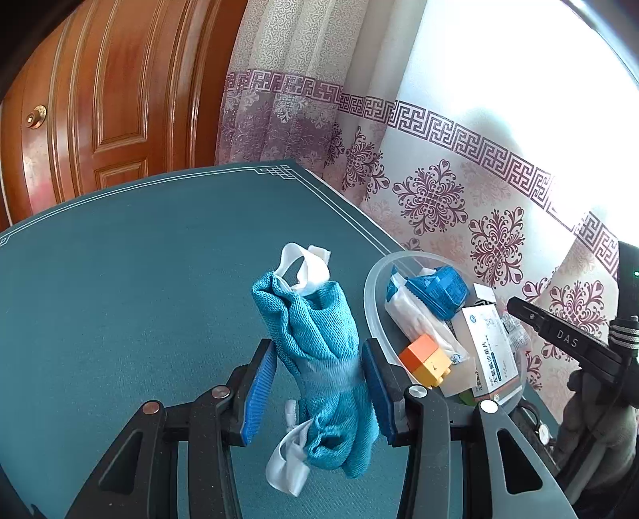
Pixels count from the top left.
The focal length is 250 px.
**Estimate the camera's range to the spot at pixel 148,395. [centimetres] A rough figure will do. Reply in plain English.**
Approximately 14 centimetres.

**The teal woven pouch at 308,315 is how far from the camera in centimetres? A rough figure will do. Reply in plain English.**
It's roughly 11 centimetres from the lens.

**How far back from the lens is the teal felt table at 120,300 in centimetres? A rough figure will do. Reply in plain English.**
Maybe 18 centimetres.

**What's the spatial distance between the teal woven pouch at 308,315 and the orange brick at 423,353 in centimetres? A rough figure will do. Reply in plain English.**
Straight line: 13 centimetres.

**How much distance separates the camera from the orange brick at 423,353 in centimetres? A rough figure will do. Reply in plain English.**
About 18 centimetres from the camera.

